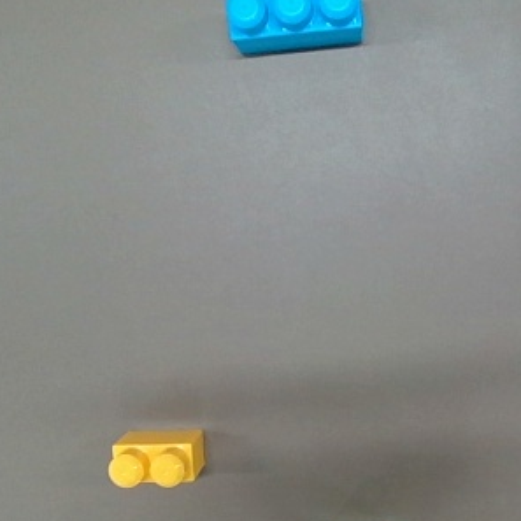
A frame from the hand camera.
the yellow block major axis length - 7 centimeters
